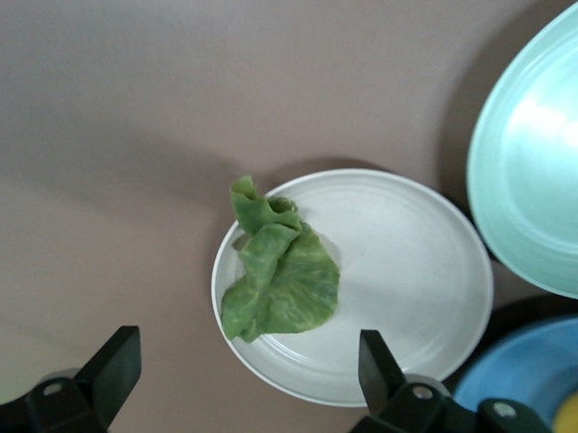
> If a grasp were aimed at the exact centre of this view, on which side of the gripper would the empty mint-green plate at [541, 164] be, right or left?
right
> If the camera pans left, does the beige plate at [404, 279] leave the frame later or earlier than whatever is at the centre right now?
earlier
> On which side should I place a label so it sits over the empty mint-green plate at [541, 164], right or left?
right
